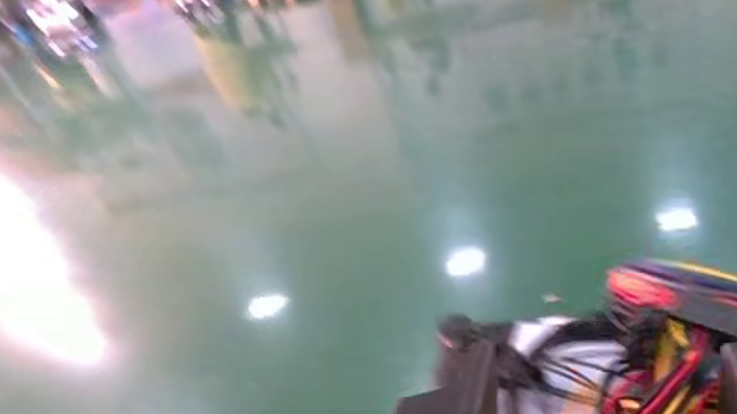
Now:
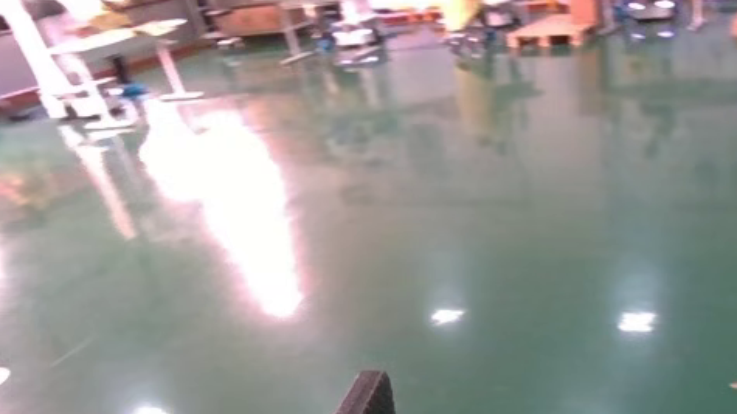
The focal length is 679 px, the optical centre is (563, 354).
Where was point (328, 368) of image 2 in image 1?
[136, 395]
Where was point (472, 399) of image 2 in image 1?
[305, 384]
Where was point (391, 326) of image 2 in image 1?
[198, 332]
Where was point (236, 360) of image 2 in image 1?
out of view
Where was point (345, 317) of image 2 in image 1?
[142, 336]
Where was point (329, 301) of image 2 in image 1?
[120, 324]
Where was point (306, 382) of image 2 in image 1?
out of view
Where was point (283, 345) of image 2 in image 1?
[77, 385]
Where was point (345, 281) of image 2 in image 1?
[132, 298]
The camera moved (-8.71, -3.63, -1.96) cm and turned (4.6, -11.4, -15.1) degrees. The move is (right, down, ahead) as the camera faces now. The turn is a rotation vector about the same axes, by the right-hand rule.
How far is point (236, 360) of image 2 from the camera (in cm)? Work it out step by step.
Same point in image 1: out of view, so can't triangulate
Estimated depth ≈ 230.0 cm
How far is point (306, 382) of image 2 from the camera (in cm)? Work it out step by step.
Same point in image 1: out of view, so can't triangulate
Estimated depth ≈ 217.3 cm
